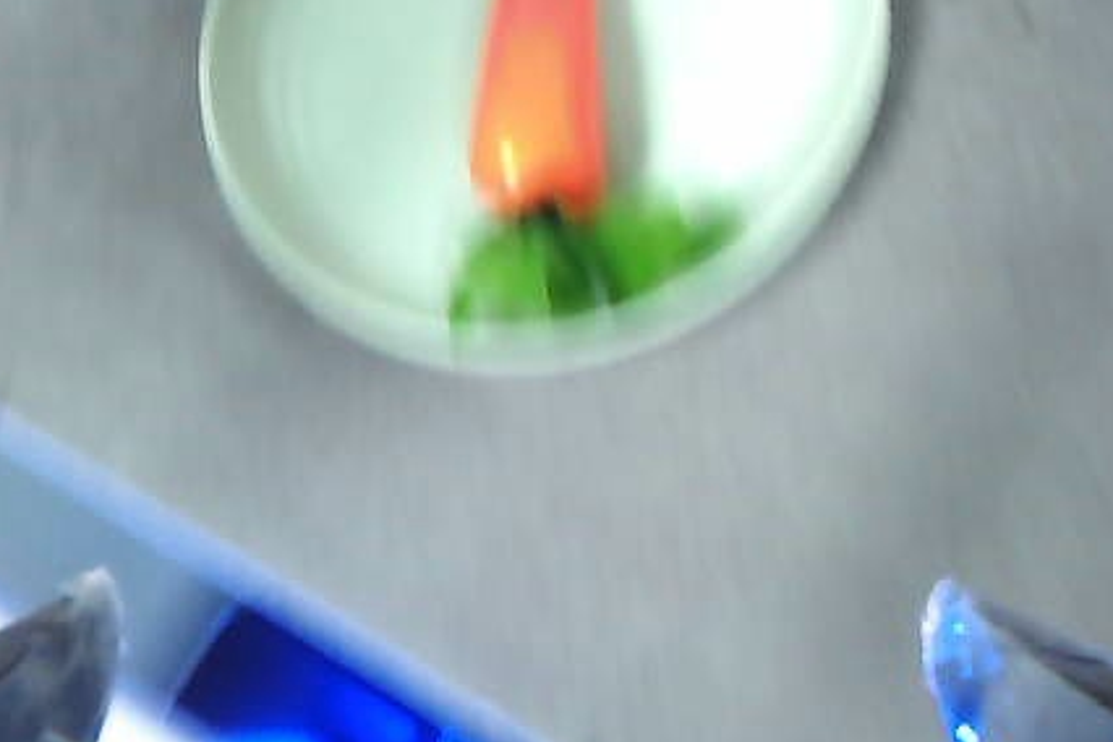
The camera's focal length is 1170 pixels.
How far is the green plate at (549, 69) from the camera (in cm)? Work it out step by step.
True size ≈ 20.1 cm
Edge pixels: (199, 69), (884, 69)
Size in the image = 884 - 199 = 685 px
Distance = focal length × true size / size in the image = 1170 × 20.1 / 685 = 34.3 cm
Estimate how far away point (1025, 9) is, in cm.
33.2
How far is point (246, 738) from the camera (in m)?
0.093
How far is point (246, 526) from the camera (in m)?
0.348
